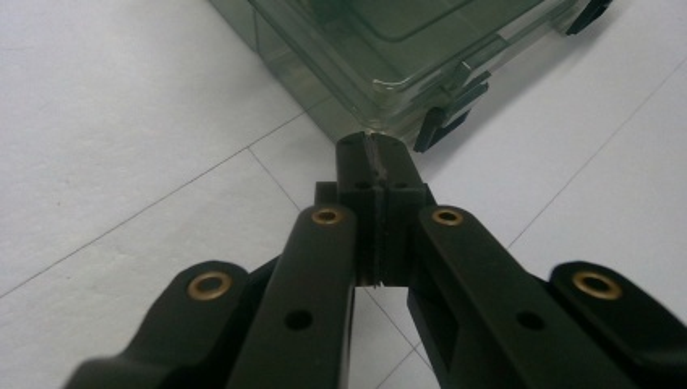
3D dist the black latch near (x=441, y=122) to the box near (x=389, y=49) = 3.4 centimetres
3D distance between the point at (x=452, y=222) and the point at (x=663, y=23) = 23.3 centimetres
the black latch near (x=441, y=122) camera distance = 12.2 centimetres
camera-to-box near (x=389, y=49) distance = 10.1 centimetres
camera depth of the point at (x=375, y=174) = 9.4 centimetres
